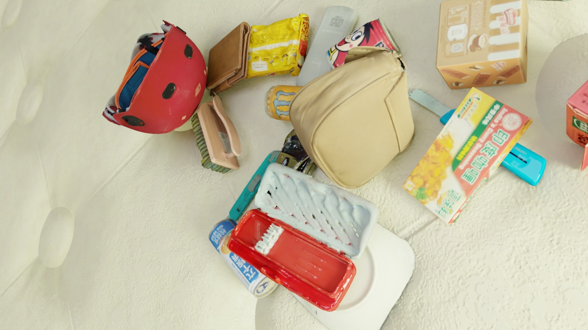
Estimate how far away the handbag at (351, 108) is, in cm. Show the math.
Edge pixels: (302, 145), (405, 65)
Real size across the view ≈ 16.8 cm
Apparent size = sqrt((405 - 302)^2 + (145 - 65)^2) = 130 px
Focal length ≈ 420 px
Depth = focal length * real size / apparent size = 420 * 16.8 / 130 = 54.3 cm
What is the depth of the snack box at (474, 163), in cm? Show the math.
Edge pixels: (502, 103), (425, 207)
Real size across the view ≈ 16.1 cm
Apparent size = sqrt((502 - 425)^2 + (207 - 103)^2) = 129 px
Depth = focal length * real size / apparent size = 420 * 16.1 / 129 = 52.4 cm
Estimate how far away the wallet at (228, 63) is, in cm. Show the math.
Edge pixels: (246, 22), (212, 95)
Real size across the view ≈ 15.1 cm
Apparent size = sqrt((246 - 212)^2 + (95 - 22)^2) = 81 px
Depth = focal length * real size / apparent size = 420 * 15.1 / 81 = 78.3 cm
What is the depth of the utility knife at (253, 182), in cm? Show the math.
Edge pixels: (277, 150), (231, 219)
Real size across the view ≈ 14.1 cm
Apparent size = sqrt((277 - 231)^2 + (219 - 150)^2) = 83 px
Depth = focal length * real size / apparent size = 420 * 14.1 / 83 = 71.3 cm
